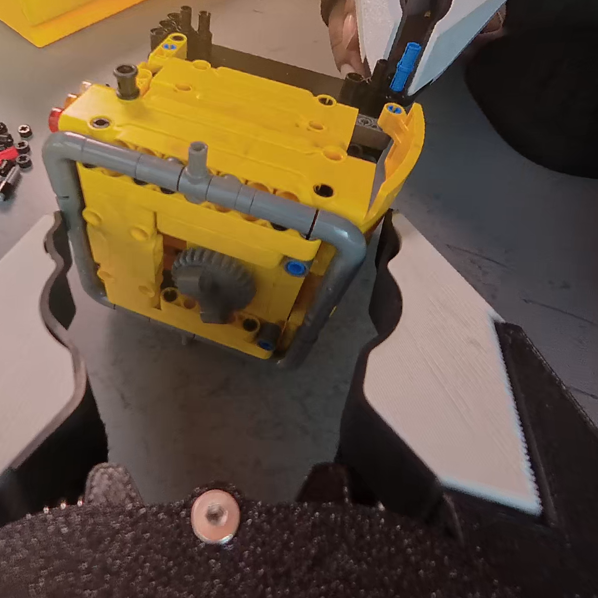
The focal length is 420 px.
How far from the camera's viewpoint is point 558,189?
10.32 inches

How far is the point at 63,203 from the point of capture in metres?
0.116

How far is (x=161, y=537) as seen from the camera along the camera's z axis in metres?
0.051

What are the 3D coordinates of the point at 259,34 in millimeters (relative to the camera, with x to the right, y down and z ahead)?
(-31, -201, 295)

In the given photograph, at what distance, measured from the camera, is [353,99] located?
0.163 m

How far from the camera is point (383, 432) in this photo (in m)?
0.074

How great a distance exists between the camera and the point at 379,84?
0.528ft

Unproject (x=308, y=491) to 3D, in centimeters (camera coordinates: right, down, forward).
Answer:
(0.0, 2.7, 6.4)

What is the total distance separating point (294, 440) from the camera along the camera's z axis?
6.82 inches

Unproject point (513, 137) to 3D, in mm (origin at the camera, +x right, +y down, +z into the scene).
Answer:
(125, -100, 269)

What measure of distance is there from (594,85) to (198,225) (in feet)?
0.948

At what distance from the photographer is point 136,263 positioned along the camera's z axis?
13.3cm

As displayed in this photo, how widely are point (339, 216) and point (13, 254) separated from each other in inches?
3.32

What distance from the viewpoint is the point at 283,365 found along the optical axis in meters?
0.167
